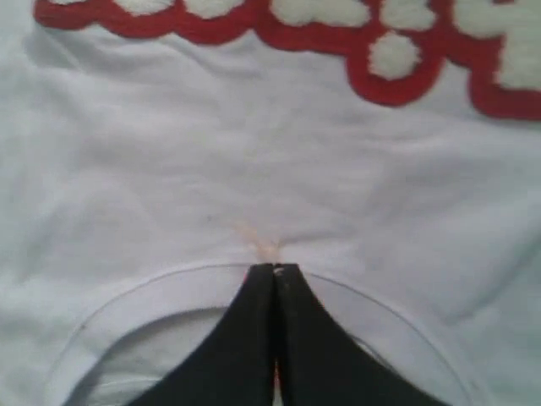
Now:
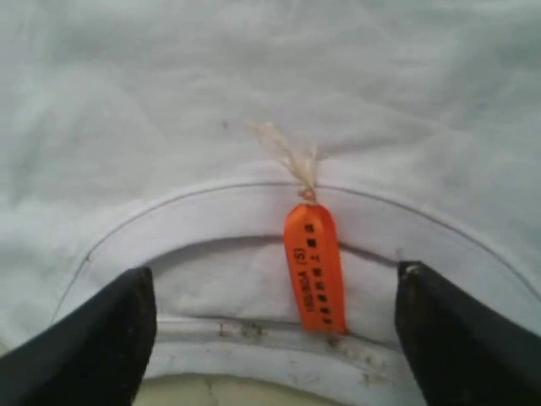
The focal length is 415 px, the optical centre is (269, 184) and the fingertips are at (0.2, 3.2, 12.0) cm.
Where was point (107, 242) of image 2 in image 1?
[102, 313]
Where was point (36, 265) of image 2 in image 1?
[36, 333]
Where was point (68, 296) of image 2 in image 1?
[64, 360]
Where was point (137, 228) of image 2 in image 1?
[128, 301]
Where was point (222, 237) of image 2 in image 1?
[199, 307]
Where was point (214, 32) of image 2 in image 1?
[207, 149]
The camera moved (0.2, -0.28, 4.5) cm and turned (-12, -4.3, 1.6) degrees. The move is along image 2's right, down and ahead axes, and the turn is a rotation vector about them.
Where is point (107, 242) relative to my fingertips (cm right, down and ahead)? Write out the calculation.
In image 1: (102, 313)
Lens distortion: small
With the camera's turn undone = (102, 313) rotated by (12, 4.3, -1.6) degrees = (146, 224)
Disparity in x = 146 − 107 = 39 px
Pixels from centre = 146 − 269 = -123 px
Depth = (focal length × move right − pixels from centre × move ahead) / disparity = (415 × 0.2 − (-123) × 4.5) / 39 = (83 − (-553.5)) / 39 = 636.5 / 39 = 16.3 cm
Right of the camera = (x − centre x) × depth / focal length = (107 − 269) × 16.3 / 415 = -6.4 cm
Down from the camera = (y − centre y) × depth / focal length = (242 − 184) × 16.3 / 415 = 2.3 cm
From the fingertips = (right, down, depth) − fingertips = (-6.4, 2.3, 16.3) − (0.2, 3.2, 12.0) = (-6.6, -0.9, 4.3) cm
Between the fingers? no
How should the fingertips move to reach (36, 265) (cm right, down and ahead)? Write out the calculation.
In image 1: (36, 333)
Lens distortion: small
With the camera's turn undone = (36, 333) rotated by (12, 4.3, -1.6) degrees = (88, 242)
Disparity in x = 88 − 36 = 52 px
Pixels from centre = 88 − 269 = -181 px
Depth = (focal length × move right − pixels from centre × move ahead) / disparity = (415 × 0.2 − (-181) × 4.5) / 52 = (83 − (-814.5)) / 52 = 897.5 / 52 = 17.3 cm
Right of the camera ≈ -9.6 cm
Down from the camera ≈ 3.3 cm
From the fingertips = (right, down, depth) − fingertips = (-9.6, 3.3, 17.3) − (0.2, 3.2, 12.0) = (-9.8, 0.1, 5.3) cm
Between the fingers? no
